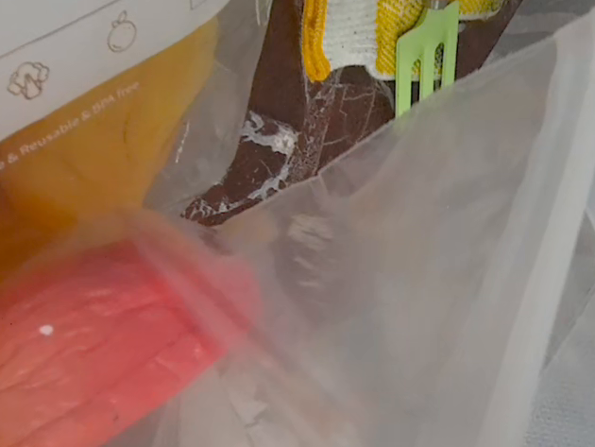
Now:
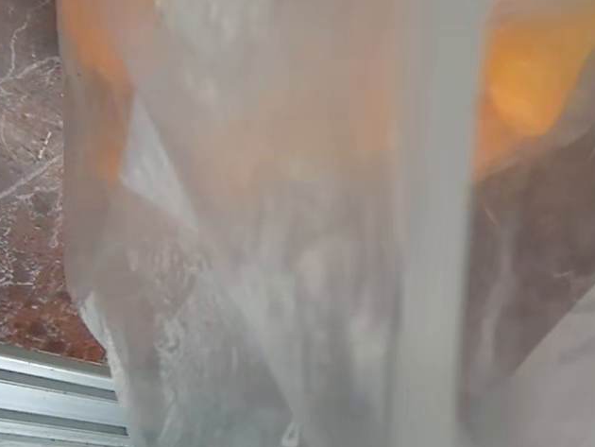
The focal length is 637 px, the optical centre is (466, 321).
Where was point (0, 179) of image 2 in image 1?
out of view
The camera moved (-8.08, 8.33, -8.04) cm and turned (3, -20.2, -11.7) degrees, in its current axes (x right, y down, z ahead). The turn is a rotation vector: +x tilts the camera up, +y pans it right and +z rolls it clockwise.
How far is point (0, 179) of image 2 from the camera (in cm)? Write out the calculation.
Same point in image 1: out of view, so can't triangulate
Depth by eye: about 31.7 cm
